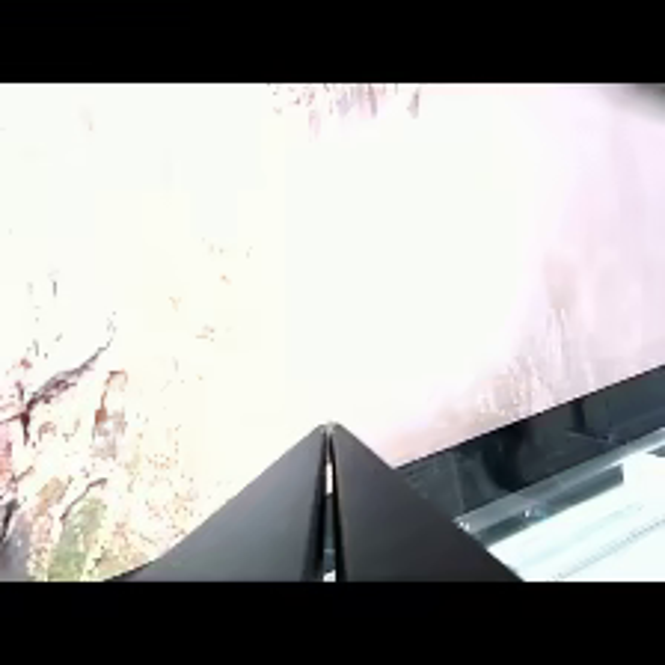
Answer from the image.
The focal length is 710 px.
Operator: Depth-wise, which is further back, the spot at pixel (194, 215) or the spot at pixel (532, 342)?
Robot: spot at pixel (532, 342)
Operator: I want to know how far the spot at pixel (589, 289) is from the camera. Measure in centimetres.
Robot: 42.1
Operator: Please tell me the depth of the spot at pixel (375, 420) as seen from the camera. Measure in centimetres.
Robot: 36.6
